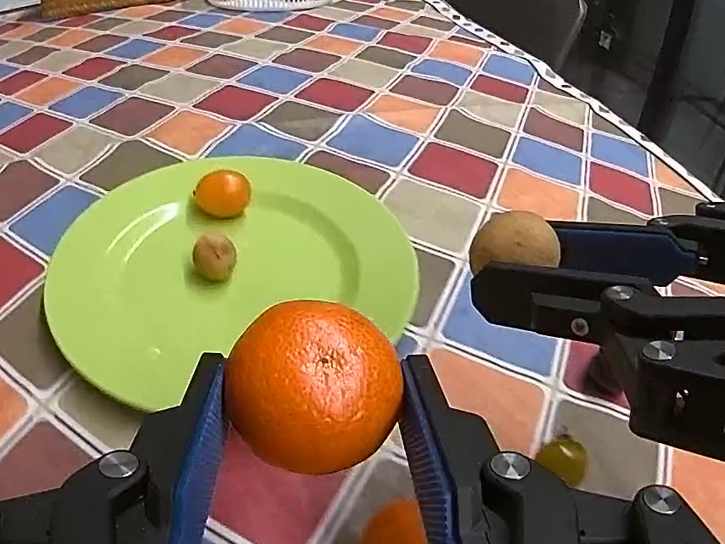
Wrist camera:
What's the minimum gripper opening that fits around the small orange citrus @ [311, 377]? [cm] I'd estimate 3.9cm.
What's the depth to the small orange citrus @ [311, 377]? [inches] Around 4.1in.
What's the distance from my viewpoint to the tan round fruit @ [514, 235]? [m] About 0.147m from the camera.
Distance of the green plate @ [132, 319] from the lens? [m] Roughly 0.276m.
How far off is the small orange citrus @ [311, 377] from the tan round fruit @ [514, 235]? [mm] The distance is about 80mm.
